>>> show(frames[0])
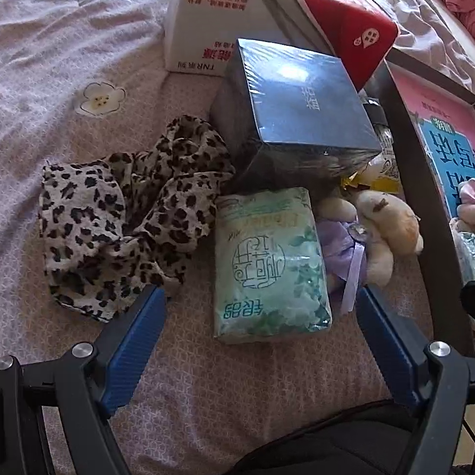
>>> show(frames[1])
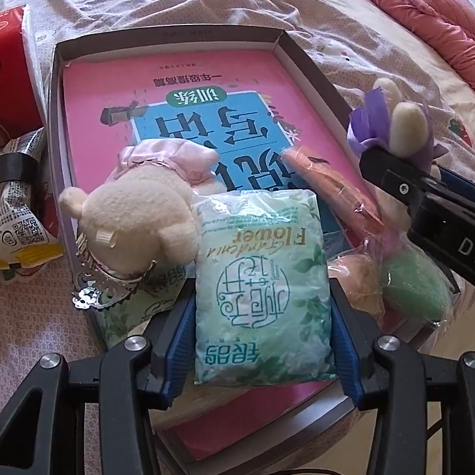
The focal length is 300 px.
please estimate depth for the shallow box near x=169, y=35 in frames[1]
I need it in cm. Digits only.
22.4
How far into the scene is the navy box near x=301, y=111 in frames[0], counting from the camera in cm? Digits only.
14.1
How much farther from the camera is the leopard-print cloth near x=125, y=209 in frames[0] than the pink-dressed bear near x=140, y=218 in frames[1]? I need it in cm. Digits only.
4.2
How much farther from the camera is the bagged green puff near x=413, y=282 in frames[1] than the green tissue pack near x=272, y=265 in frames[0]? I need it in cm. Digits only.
4.3
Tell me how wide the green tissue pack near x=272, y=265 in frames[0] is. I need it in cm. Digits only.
5.0
